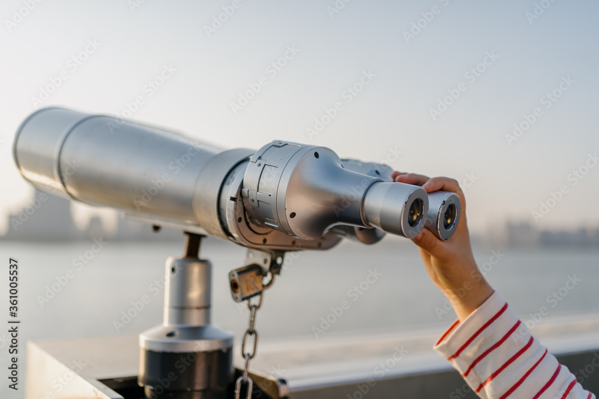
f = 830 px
* **the silver metal lens barrel located at [112, 164] depth from viewpoint:** 107.0 centimeters
* **the telescope barrel located at [220, 182] depth (from camera):** 96.7 centimeters
* **distance camera to point [232, 219]:** 93.4 centimeters
* **point [35, 152] depth (from camera):** 114.1 centimeters
